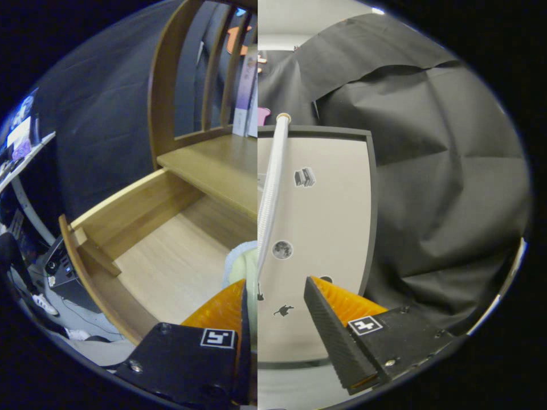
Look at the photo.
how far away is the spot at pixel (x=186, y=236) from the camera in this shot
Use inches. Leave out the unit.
10.3
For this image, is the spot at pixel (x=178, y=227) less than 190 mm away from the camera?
no
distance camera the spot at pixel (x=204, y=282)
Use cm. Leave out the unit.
21.1
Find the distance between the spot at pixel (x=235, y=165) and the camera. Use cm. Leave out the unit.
23.5
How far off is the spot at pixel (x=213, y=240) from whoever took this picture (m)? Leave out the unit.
0.271
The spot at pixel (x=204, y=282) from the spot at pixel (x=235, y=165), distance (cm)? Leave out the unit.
18.5
